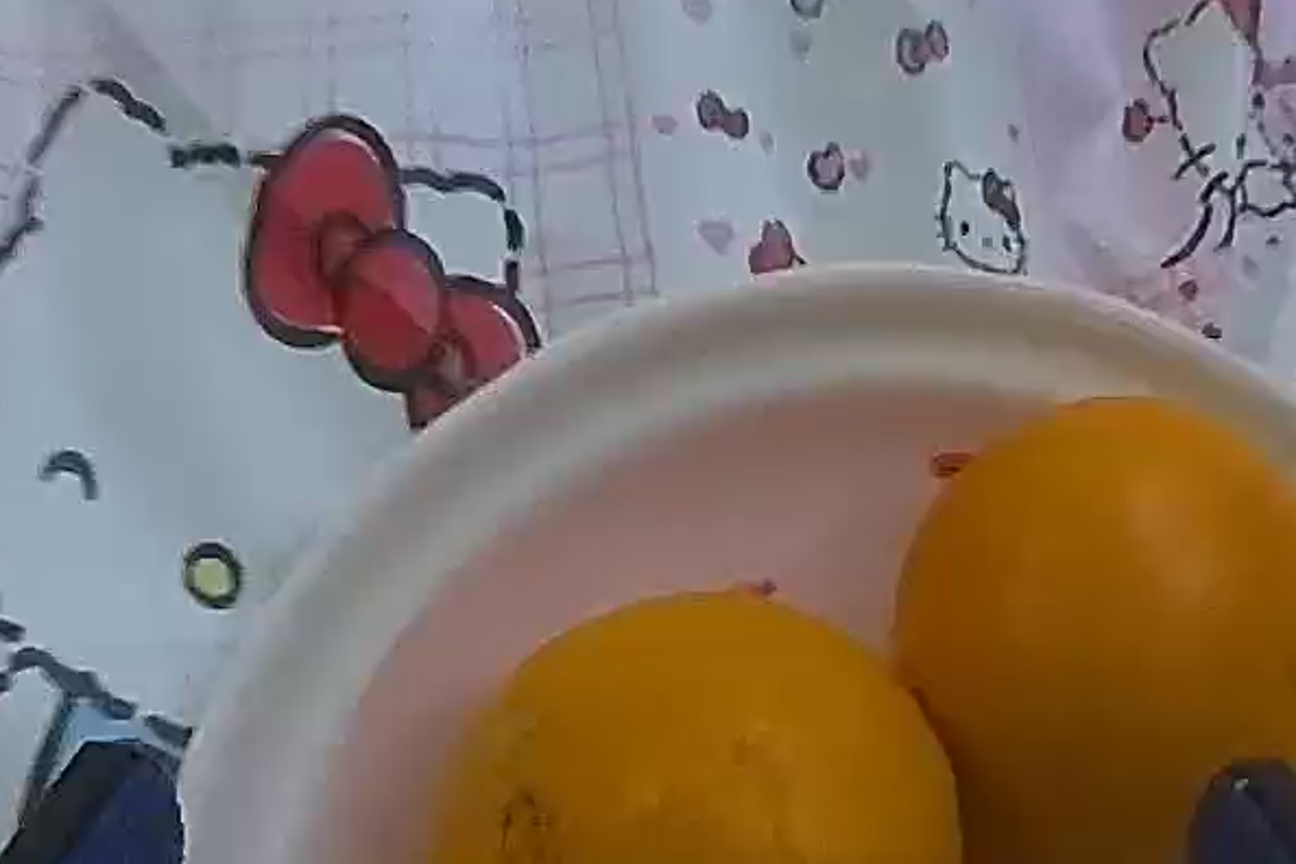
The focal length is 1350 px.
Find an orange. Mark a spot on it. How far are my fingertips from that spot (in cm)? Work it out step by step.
Where the fingertips would meet: pixel (678, 750), depth ≈ 13.1 cm
Orange: pixel (701, 825), depth ≈ 12.9 cm
Ahead = object depth - fingertip depth = 12.9 - 13.1 = -0.2 cm
Right of the fingertips ≈ 0.2 cm
Down from the fingertips ≈ 0.7 cm
Distance = sqrt(ahead^2 + right^2 + down^2) = sqrt((-0.2)^2 + 0.2^2 + 0.7^2) = 0.8 cm
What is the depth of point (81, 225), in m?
0.191
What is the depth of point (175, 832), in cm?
10.8
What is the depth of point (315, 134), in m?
0.204
